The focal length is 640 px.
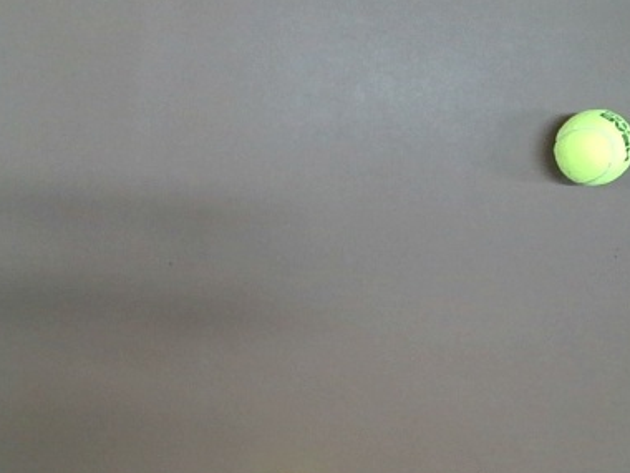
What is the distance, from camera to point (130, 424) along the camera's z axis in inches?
24.93

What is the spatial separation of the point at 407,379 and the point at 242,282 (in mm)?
191

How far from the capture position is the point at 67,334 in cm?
61.4

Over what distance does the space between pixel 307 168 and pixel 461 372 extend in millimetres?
257

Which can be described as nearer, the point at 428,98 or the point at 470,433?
the point at 428,98

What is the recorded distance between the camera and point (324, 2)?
0.576 m

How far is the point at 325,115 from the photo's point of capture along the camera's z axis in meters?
0.593

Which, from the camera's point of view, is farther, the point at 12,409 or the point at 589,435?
the point at 589,435

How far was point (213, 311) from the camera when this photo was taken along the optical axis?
619 mm

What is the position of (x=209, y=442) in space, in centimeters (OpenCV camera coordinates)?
(-10.7, 20.8, 64.1)

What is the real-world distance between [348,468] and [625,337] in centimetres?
31.2

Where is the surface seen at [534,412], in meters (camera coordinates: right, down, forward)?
(0.226, 0.181, 0.657)

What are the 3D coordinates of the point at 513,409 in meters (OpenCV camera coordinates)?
(0.203, 0.177, 0.655)

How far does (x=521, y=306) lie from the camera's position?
2.087 feet

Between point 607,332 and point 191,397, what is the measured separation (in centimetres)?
42.4

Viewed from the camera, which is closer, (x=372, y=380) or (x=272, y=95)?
(x=272, y=95)

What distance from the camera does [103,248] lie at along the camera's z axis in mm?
602

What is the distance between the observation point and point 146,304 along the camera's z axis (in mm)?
614

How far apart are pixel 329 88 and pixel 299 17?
2.66 inches

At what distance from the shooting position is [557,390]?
0.654 metres

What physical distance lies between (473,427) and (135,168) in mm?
423
